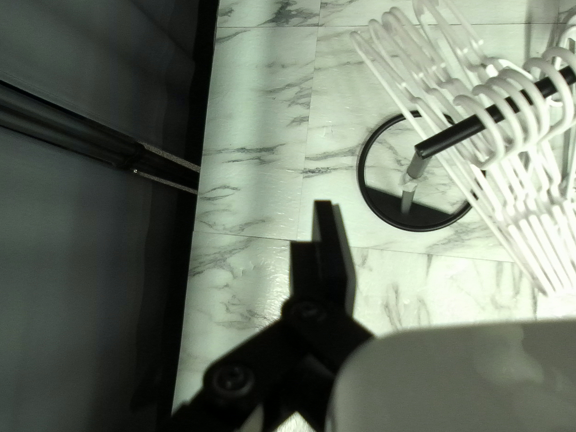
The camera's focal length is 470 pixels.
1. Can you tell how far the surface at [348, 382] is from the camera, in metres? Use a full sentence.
The range from the camera to the surface at [348, 382] is 0.078 m.
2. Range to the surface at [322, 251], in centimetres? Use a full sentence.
The z-distance from the camera to the surface at [322, 251] is 12.2 cm.
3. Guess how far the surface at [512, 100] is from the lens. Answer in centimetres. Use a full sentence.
The surface at [512, 100] appears at a camera distance of 29.3 cm.
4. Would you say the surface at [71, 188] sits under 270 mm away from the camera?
No.
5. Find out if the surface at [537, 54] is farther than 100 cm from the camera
No.
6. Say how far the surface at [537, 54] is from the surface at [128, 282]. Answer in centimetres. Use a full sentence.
The straight-line distance between the surface at [537, 54] and the surface at [128, 282] is 65.3 cm.
